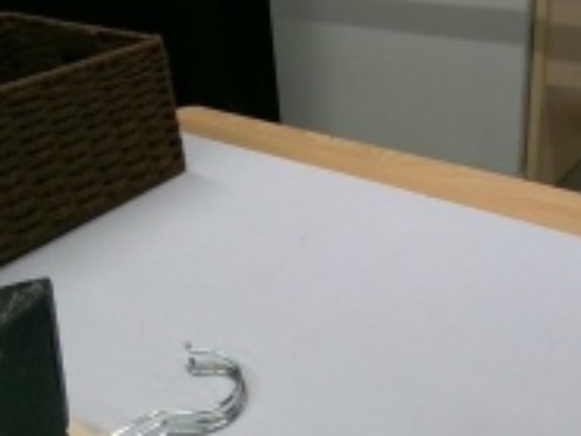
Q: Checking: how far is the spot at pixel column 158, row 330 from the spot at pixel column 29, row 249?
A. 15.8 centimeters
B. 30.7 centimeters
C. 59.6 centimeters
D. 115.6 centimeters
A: A. 15.8 centimeters
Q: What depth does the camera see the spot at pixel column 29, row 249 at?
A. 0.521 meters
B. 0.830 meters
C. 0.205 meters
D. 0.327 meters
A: A. 0.521 meters
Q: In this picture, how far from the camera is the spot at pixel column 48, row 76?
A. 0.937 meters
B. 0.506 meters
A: B. 0.506 meters
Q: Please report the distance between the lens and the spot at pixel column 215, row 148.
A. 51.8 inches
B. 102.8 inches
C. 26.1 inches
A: C. 26.1 inches
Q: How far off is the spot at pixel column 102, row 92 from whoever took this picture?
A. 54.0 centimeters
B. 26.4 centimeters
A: A. 54.0 centimeters
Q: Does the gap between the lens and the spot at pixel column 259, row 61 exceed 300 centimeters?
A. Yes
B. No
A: B. No
